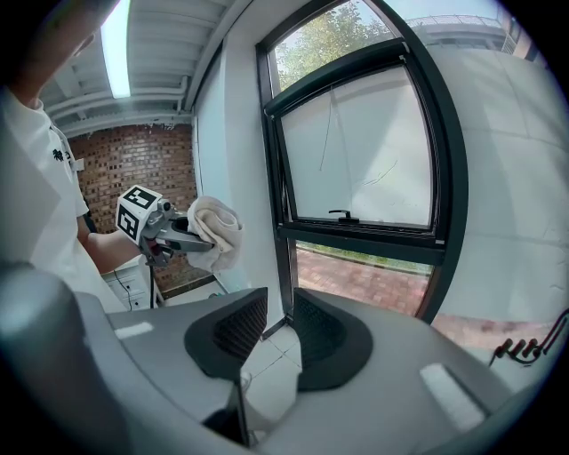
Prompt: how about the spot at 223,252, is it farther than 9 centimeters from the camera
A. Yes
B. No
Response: A. Yes

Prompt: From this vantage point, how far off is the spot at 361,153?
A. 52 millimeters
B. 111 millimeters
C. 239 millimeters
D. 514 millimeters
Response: D. 514 millimeters

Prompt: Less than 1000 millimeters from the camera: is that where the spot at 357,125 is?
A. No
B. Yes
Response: B. Yes

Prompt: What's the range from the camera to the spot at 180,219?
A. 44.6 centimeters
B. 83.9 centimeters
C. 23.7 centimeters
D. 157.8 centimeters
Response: C. 23.7 centimeters

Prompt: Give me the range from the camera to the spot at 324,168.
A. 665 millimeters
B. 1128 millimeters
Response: A. 665 millimeters

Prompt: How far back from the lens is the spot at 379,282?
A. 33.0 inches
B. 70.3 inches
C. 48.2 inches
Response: C. 48.2 inches

